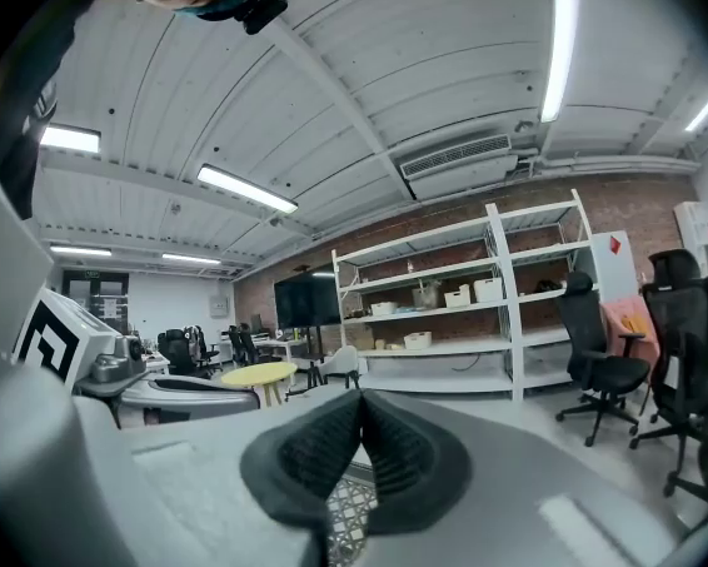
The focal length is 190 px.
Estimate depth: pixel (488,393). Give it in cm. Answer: 160 centimetres
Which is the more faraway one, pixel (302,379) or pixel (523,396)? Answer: pixel (302,379)
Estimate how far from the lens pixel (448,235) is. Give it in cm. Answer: 206 centimetres
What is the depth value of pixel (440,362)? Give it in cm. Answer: 230 centimetres
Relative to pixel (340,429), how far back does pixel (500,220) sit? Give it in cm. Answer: 147 centimetres
